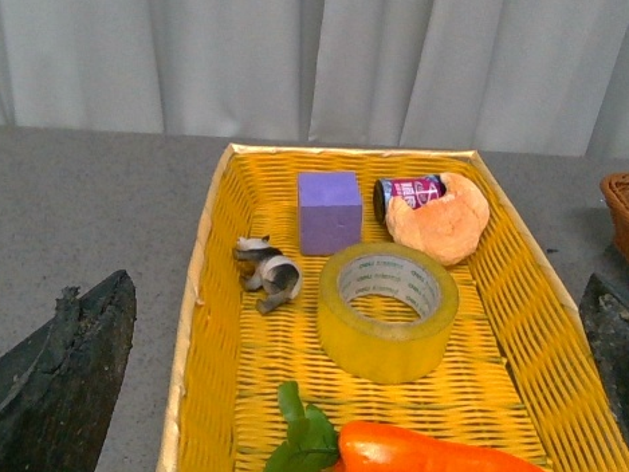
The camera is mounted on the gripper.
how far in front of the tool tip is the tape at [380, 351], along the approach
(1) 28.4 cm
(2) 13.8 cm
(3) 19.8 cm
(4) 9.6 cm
3
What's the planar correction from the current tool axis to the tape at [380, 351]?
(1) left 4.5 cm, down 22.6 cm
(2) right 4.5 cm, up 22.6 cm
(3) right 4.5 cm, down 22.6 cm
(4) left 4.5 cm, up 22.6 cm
3
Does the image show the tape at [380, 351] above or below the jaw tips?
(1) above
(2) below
2
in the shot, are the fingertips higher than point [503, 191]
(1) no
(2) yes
1
